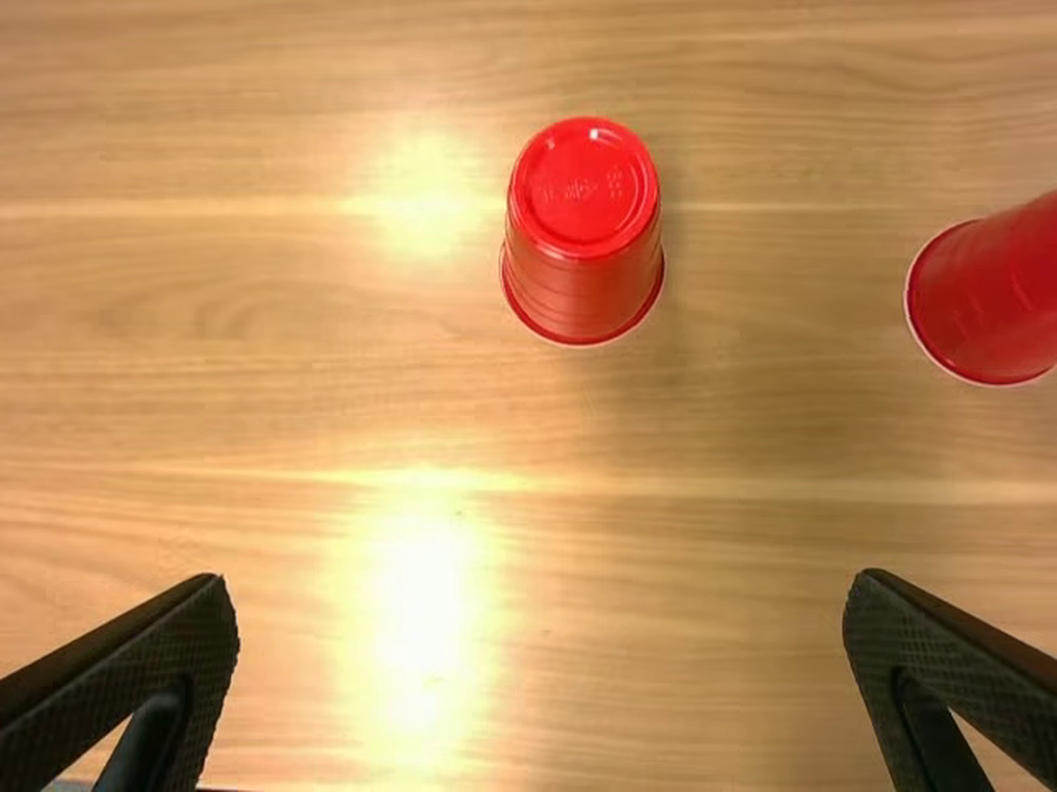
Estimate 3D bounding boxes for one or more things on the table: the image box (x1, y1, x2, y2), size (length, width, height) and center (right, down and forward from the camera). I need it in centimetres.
- red plastic cup: [500, 117, 664, 346], [7.6, 7.4, 11.2], [3.0, -6.9, 32.0] cm

